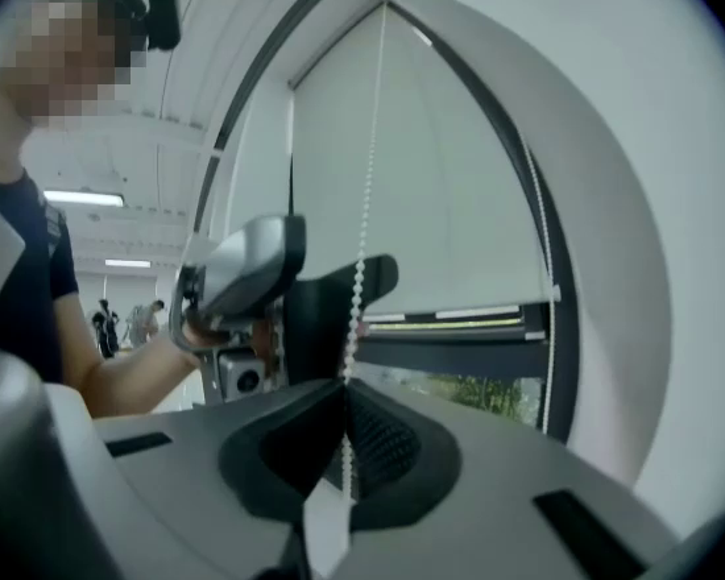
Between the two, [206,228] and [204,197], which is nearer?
[204,197]

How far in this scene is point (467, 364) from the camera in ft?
1.160

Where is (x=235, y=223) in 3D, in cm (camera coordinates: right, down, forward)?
(-44.2, -23.1, 59.2)

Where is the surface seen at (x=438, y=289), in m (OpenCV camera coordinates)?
(0.135, -0.001, 0.344)

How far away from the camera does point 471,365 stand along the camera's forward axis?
0.349 m

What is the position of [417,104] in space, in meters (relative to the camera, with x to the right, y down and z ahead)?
(0.137, -0.438, 0.358)

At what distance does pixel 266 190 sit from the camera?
688 millimetres

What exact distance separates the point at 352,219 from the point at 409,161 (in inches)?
7.81

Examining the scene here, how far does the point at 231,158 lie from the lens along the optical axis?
4.360 ft

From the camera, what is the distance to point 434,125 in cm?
33.6

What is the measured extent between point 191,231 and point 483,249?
12.976 ft

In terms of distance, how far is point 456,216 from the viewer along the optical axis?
0.320 meters

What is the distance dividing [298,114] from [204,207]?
2320 mm

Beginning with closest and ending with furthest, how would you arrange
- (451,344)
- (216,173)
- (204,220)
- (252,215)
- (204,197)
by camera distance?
(451,344) → (252,215) → (216,173) → (204,197) → (204,220)

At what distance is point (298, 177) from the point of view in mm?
706

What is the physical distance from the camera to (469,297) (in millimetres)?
309

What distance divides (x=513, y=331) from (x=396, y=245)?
0.272 m

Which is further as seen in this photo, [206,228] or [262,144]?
[206,228]

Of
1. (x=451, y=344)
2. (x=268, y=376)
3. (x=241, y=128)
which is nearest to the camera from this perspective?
(x=268, y=376)

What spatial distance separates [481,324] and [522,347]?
84 mm

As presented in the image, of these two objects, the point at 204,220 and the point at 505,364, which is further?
the point at 204,220

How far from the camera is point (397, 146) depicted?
39.9 cm

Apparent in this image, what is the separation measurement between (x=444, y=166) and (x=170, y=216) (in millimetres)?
3903
